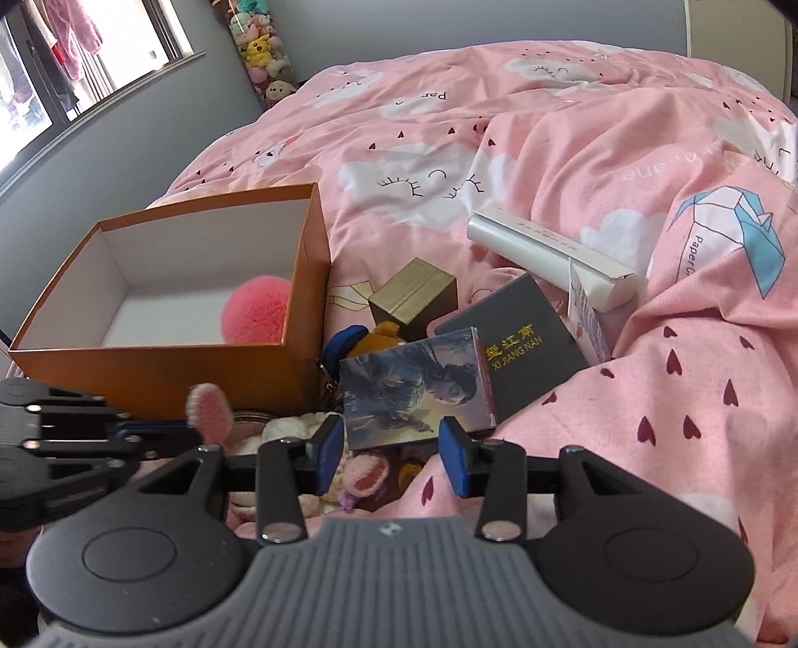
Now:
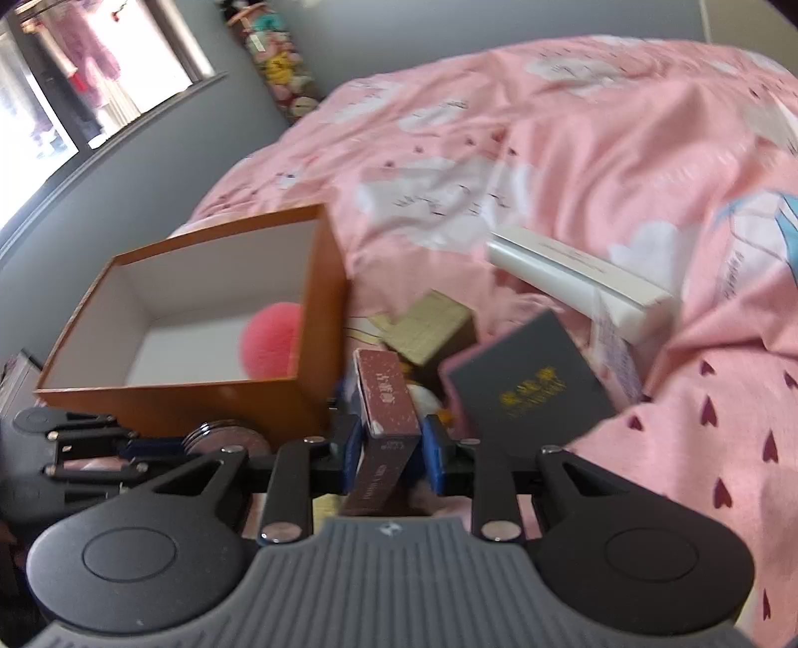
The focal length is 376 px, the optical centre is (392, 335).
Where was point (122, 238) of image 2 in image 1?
[92, 213]
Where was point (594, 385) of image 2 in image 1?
[570, 341]
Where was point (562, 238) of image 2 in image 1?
[537, 220]
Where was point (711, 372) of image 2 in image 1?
[674, 335]
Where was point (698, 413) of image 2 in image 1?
[665, 363]
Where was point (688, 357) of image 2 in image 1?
[652, 324]
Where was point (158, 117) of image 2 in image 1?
[134, 93]
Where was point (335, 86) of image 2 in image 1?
[316, 71]
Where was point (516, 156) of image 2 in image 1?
[495, 146]
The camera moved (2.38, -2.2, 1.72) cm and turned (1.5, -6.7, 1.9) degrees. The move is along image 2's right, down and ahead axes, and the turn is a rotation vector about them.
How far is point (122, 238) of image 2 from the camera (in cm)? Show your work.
In image 1: (92, 213)
Lens distortion: too large to triangulate
Depth ≈ 126.5 cm
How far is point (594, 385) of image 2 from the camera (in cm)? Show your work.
In image 1: (570, 341)
Lens distortion: too large to triangulate
Depth ≈ 18.3 cm
